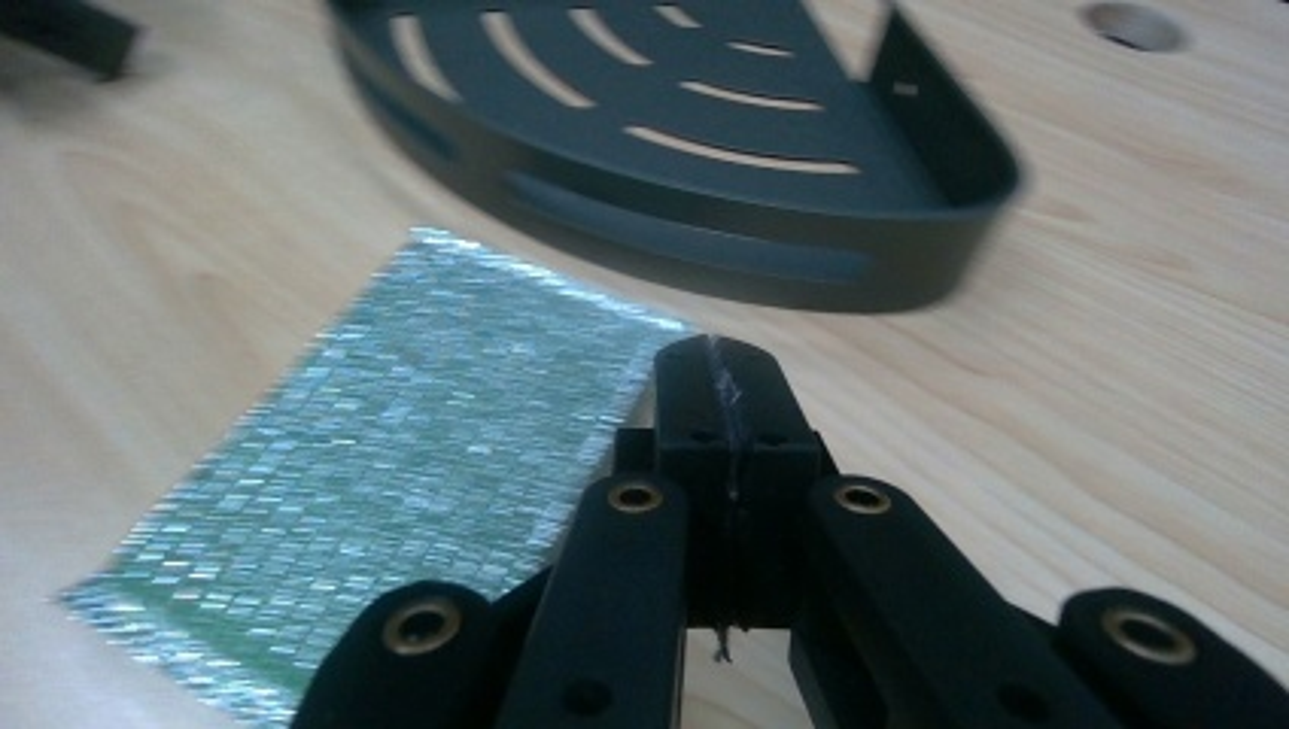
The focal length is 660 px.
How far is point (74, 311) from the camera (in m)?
0.20
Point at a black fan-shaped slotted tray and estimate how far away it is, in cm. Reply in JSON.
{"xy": [661, 129], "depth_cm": 25.9}
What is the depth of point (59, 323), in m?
0.19
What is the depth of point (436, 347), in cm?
18.7
